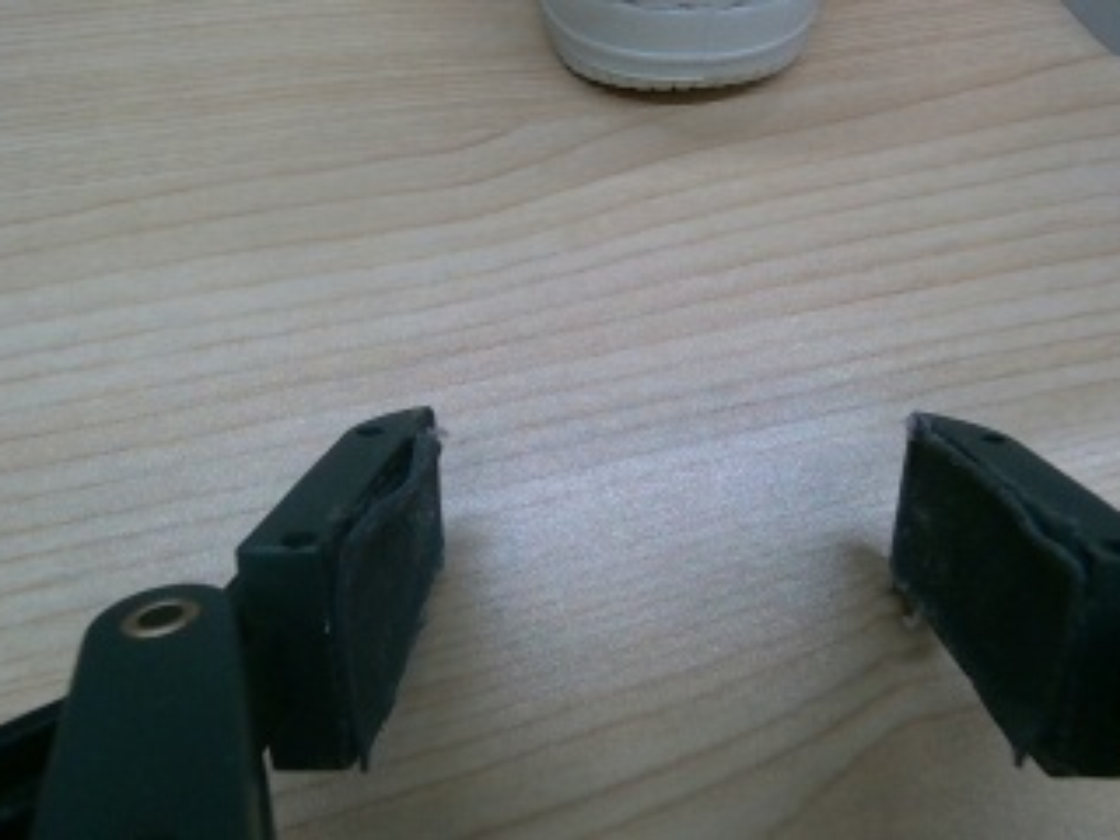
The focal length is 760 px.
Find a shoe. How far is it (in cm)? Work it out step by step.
Position in the image: (642, 43)
Edge pixels: (554, 45), (803, 45)
Size in the image = 803 - 554 = 249 px
Physical size ~ 4.9 cm
Distance from the camera = focal length * physical size / size in the image = 760 * 4.9 / 249 = 15.0 cm
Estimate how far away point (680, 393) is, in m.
0.120
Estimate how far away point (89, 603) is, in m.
0.103
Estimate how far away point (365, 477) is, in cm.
7.6
